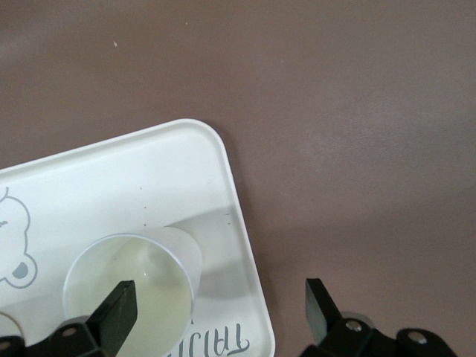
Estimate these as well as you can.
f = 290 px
required lateral move for the tray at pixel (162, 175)	left
fingertips to the tray along approach axis	0.09m
wrist frame vert delta from the gripper axis to the tray	up by 0.05m
